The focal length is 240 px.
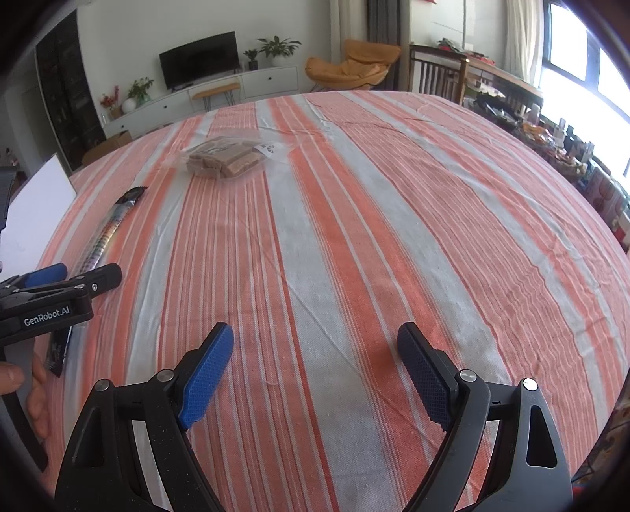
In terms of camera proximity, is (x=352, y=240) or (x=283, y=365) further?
(x=352, y=240)

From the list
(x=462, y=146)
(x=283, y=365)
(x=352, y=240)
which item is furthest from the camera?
(x=462, y=146)

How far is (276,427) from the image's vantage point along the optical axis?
92 mm

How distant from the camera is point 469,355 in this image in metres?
0.104

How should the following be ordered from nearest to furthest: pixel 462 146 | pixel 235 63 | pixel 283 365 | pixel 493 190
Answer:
pixel 283 365 → pixel 493 190 → pixel 462 146 → pixel 235 63

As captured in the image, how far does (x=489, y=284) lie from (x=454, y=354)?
60 mm

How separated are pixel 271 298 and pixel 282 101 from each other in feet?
1.482

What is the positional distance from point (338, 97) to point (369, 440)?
0.551 m

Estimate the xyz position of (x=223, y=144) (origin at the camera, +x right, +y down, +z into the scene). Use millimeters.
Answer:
(-98, -130, 238)

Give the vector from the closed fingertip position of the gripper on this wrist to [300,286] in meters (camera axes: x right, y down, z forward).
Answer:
(-0.007, -0.021, 0.012)

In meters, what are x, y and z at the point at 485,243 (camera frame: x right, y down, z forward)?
(0.136, -0.013, 0.154)

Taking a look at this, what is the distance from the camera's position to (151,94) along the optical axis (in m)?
1.813

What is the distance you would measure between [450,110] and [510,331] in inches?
20.47

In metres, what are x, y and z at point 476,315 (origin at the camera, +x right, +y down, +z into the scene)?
(0.099, 0.033, 0.119)

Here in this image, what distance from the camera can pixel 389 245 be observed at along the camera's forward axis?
0.157 m

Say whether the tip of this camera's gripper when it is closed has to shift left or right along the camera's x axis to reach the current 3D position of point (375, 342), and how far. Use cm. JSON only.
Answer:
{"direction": "right", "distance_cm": 3.2}

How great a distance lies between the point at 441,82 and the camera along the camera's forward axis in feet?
4.464

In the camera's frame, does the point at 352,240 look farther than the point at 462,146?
No

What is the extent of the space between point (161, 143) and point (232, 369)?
1.407 ft

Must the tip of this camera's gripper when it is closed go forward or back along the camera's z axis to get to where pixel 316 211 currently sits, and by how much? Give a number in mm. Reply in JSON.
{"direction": "forward", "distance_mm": 54}

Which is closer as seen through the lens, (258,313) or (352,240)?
(258,313)

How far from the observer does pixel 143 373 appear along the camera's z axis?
106 millimetres

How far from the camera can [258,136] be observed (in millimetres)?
294

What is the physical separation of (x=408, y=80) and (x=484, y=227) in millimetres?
2404

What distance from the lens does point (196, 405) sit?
0.066m

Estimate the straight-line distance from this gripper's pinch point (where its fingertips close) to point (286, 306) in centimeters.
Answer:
1.9

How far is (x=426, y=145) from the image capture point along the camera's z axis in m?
0.261
